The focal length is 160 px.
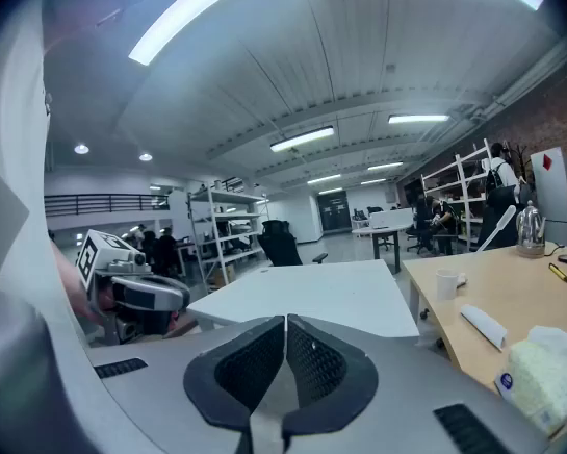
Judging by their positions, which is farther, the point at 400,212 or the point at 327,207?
the point at 327,207

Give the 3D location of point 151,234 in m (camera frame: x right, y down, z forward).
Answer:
(-2.901, 0.116, 2.874)

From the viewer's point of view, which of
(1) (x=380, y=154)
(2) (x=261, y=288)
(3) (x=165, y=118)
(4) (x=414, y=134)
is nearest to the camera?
(2) (x=261, y=288)

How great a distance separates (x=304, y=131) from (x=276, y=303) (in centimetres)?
342.5

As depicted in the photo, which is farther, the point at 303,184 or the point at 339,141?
the point at 303,184

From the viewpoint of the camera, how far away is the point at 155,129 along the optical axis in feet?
6.600

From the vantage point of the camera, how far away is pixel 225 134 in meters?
2.750

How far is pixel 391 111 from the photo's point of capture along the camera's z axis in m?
2.333

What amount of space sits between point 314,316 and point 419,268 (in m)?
0.523

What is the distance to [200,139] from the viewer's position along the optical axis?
8.775 feet

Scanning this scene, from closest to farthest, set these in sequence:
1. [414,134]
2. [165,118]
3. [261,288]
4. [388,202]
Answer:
[261,288] → [165,118] → [414,134] → [388,202]

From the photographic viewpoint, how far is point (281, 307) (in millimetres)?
485

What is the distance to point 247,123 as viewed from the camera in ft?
8.359

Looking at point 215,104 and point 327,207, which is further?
point 327,207

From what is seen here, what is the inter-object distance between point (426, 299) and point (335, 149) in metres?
4.427

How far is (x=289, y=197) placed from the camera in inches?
223.16

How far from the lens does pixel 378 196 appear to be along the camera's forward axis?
533.3cm

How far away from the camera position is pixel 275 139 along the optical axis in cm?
321.6

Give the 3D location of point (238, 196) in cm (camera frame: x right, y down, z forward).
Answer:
(-92.9, -64.7, 320.9)

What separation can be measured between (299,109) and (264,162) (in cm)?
215.6

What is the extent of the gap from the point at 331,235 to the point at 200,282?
4.797m

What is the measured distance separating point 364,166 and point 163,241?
6.318 m

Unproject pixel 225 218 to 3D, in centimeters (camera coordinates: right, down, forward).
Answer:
(-111.9, -18.0, 293.4)
